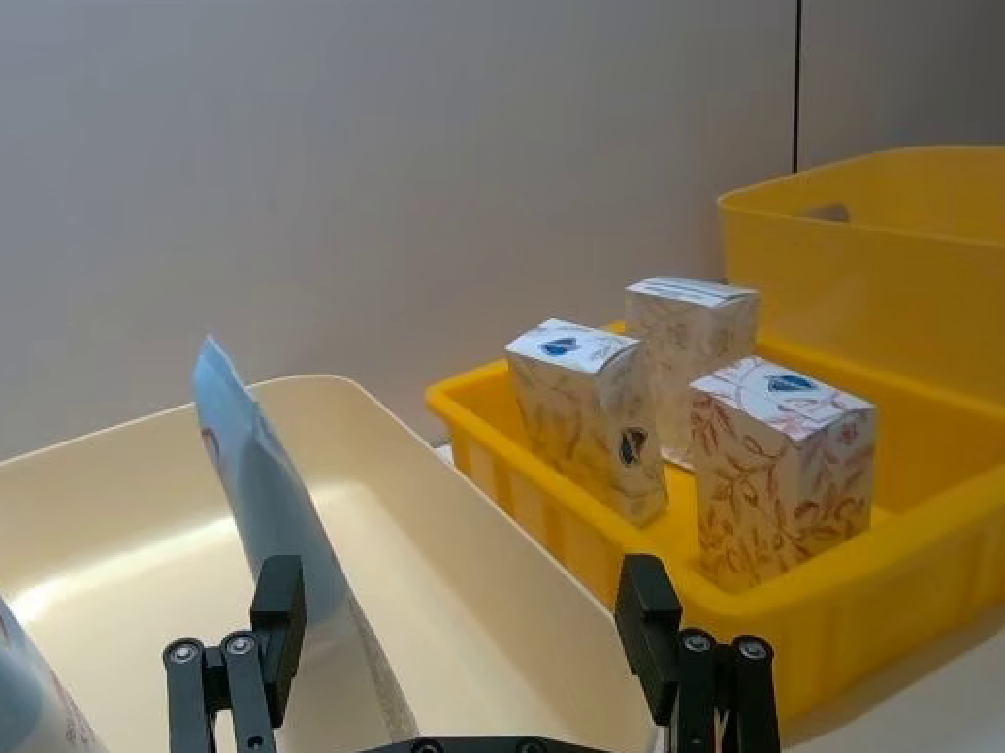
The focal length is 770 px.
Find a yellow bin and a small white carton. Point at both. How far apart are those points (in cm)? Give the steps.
Yellow bin: at (910, 259), depth ≈ 39.2 cm
Small white carton: at (579, 375), depth ≈ 34.2 cm
Offset across the image ≈ 19.3 cm
Depth offset = 39.2 - 34.2 = 5.0 cm
Straight-line distance = √(offset across the image² + depth offset²) = √(19.3² + 5.0²) = 19.9 cm
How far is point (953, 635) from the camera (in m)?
0.30
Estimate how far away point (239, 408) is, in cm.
19.7
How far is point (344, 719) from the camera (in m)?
0.22
